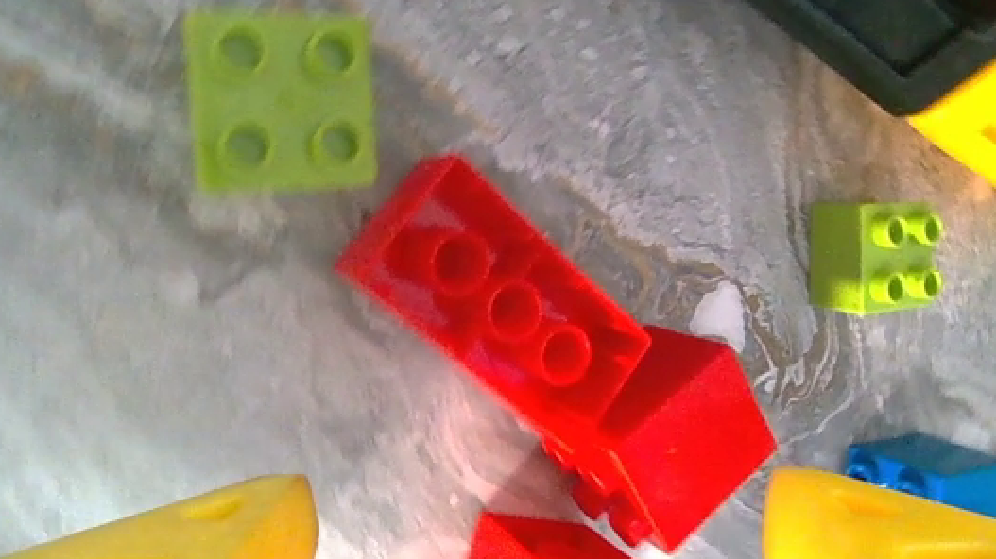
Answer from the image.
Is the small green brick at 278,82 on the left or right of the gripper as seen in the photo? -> left
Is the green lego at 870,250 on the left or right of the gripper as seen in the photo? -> right
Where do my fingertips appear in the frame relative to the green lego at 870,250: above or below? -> below
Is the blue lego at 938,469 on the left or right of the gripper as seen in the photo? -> right
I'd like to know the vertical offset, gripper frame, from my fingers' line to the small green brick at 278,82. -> 1.5 inches up
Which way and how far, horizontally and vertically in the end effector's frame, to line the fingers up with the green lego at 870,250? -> 3.7 inches right; 0.9 inches down
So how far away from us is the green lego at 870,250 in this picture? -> 8.2 inches
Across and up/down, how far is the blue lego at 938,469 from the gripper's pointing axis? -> 4.7 inches right; 3.4 inches down
